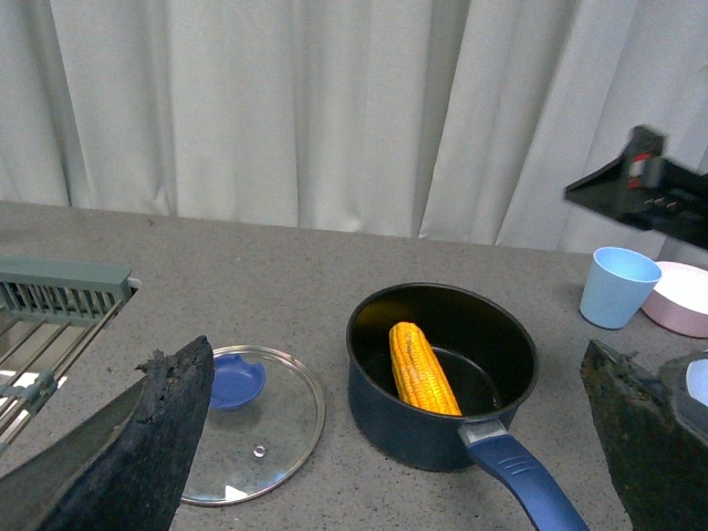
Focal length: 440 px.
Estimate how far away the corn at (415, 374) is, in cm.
40.3
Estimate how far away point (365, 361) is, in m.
0.46
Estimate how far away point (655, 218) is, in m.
0.29
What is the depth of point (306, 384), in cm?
44.9
